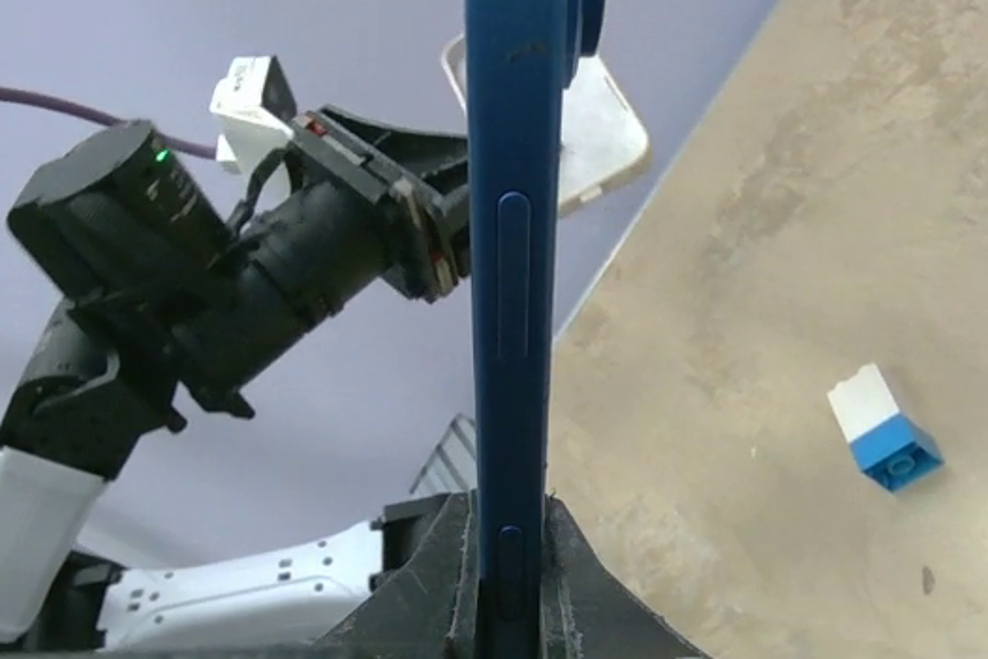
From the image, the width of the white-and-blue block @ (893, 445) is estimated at 3.2 centimetres.
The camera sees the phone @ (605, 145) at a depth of 42.7 centimetres.
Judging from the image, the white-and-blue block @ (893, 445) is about 6.4 centimetres long.
